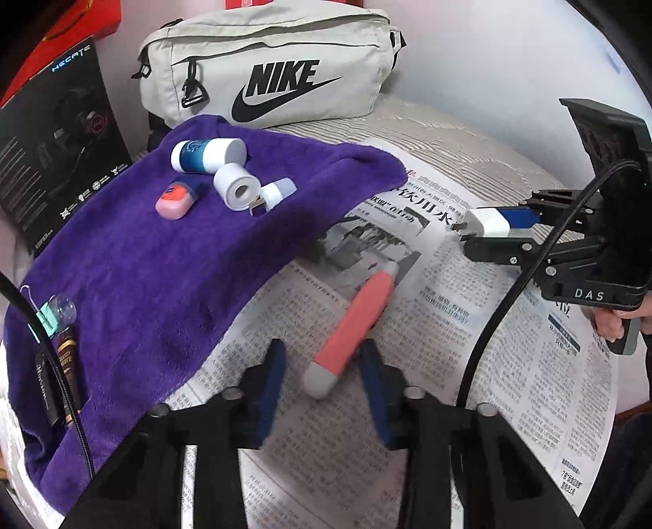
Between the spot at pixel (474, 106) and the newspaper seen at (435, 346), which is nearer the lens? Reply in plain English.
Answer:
The nearer one is the newspaper seen at (435, 346).
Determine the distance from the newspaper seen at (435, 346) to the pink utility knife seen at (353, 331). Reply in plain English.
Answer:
Approximately 4.7cm.
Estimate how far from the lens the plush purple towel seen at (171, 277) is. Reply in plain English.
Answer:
Approximately 14.7cm.
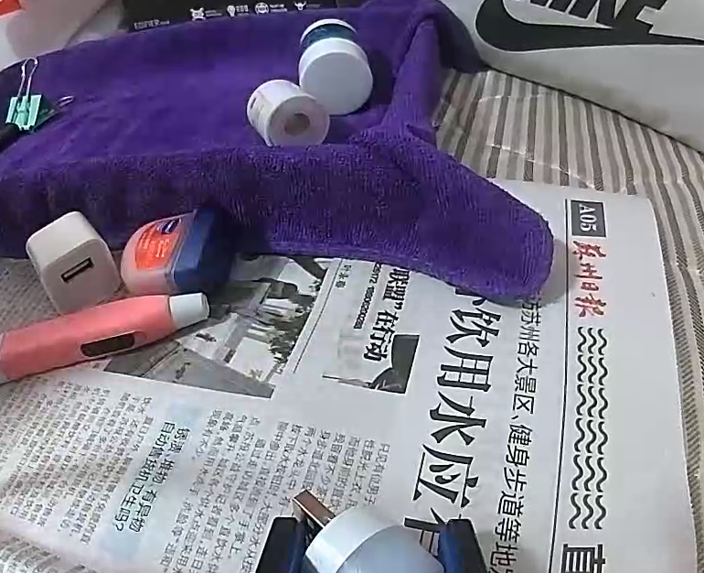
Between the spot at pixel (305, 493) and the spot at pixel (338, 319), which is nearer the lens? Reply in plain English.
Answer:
The nearer one is the spot at pixel (305, 493).
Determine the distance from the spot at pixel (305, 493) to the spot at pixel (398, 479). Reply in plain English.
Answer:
Approximately 2.3cm.
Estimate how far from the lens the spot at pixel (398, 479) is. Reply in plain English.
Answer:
Approximately 13.1cm.
